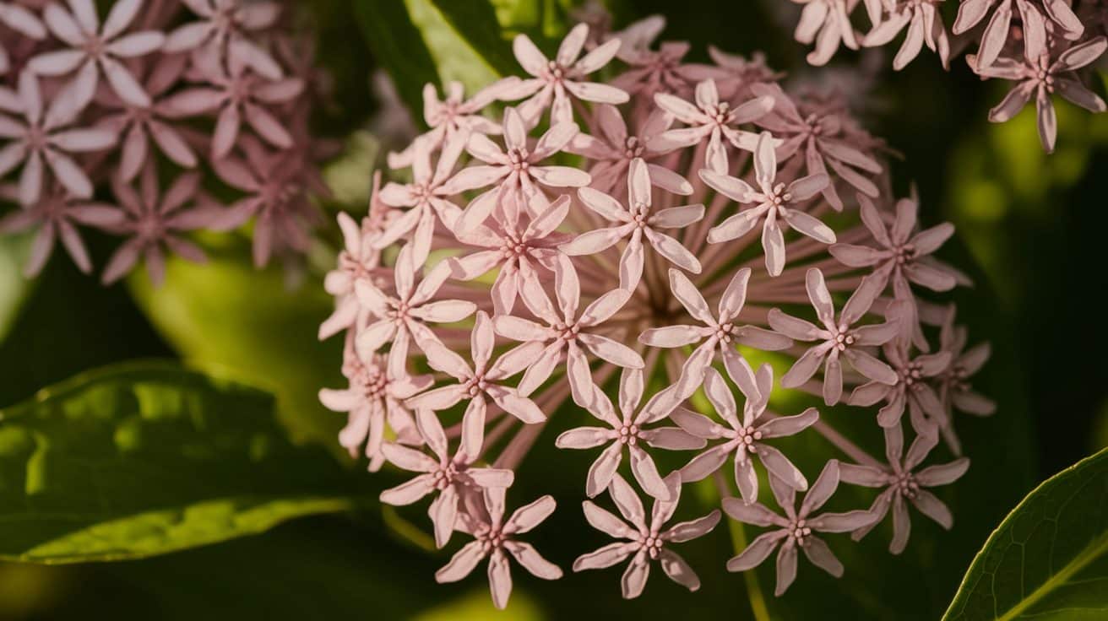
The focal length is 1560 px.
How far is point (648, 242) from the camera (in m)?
0.156
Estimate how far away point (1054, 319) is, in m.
0.200
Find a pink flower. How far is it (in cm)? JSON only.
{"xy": [795, 528], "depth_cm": 15.5}
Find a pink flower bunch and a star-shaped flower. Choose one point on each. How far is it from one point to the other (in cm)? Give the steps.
Pink flower bunch: pixel (647, 311), depth: about 17.2 cm
Star-shaped flower: pixel (902, 257), depth: about 15.9 cm
Gap in the image plane: about 2.6 cm
Depth gap = 17.2 - 15.9 = 1.3 cm
Distance = sqrt(gap in the image plane^2 + depth gap^2) = sqrt(2.6^2 + 1.3^2) = 2.9 cm
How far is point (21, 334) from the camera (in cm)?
21.8
